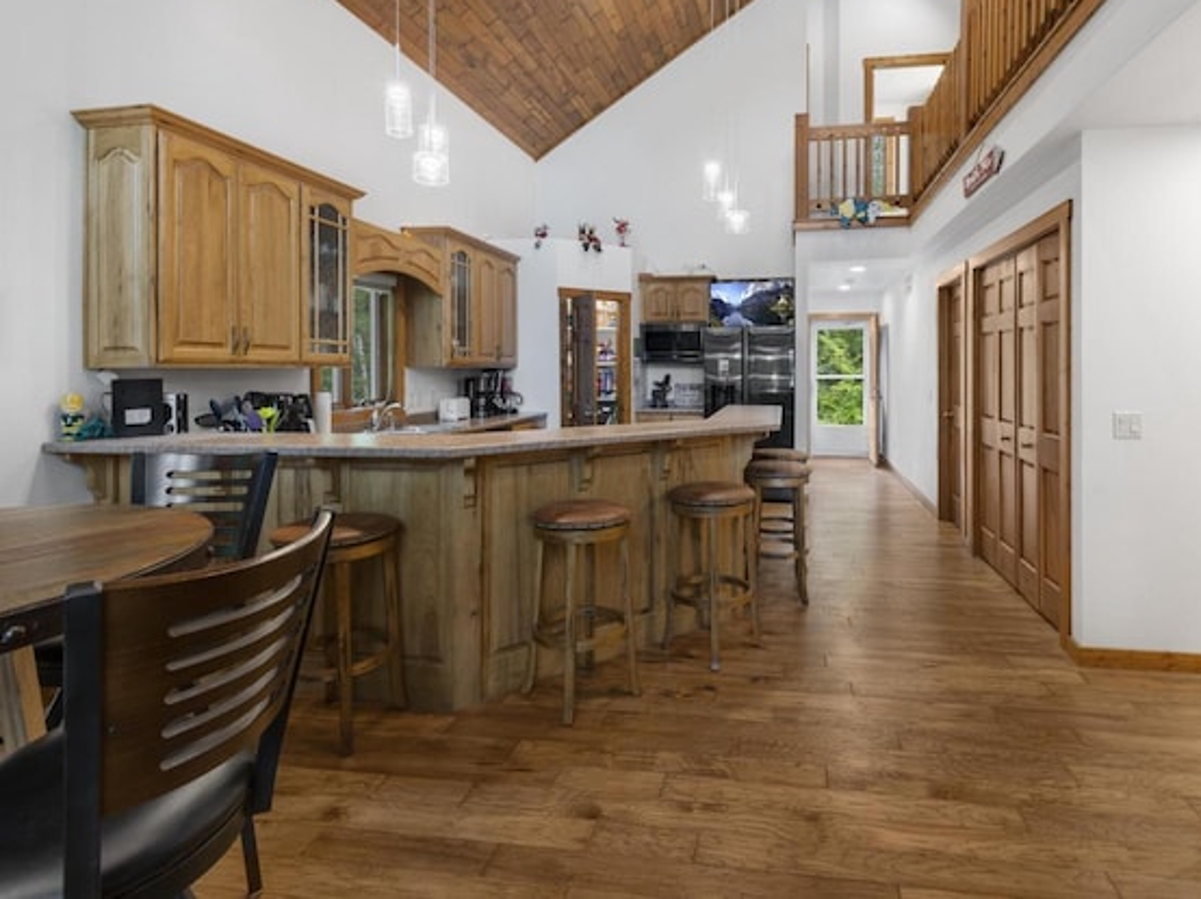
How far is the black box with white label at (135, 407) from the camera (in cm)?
317.9
